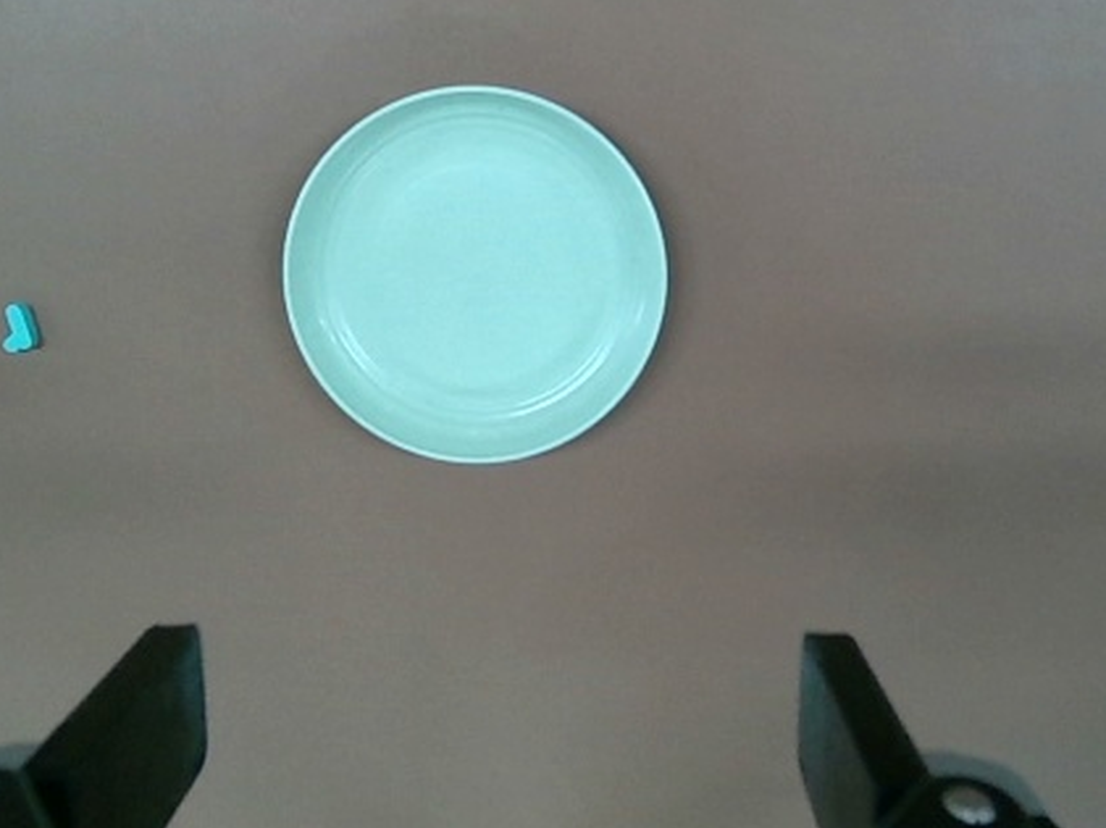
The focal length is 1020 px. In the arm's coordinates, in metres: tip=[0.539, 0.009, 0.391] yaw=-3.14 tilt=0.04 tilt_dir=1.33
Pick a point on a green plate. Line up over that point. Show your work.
Green plate: at (476, 248)
Spot straight below the gripper: (559, 285)
Offset right in the picture ≈ -0.044 m
Offset up in the picture ≈ 0.020 m
Picture right, in the arm's axes = (cos(yaw), sin(yaw)) = (cos(-3.14), sin(-3.14)) = (-1.000, -0.002)
Picture up, in the arm's axes = (-sin(yaw), cos(yaw)) = (0.002, -1.000)
Move = offset right × picture right + offset up × picture up = -0.044 × (-1.000, -0.002) + 0.020 × (0.002, -1.000) = (0.044, -0.020) m
New position = tip + move = (0.539, 0.009) + (0.044, -0.020) = (0.583, -0.011) m
Distance to move = √(0.044² + (-0.020)²) = 0.048 m
Lined up to begin with (within 0.02 m)? 0.048 ≥ 0.02, so no
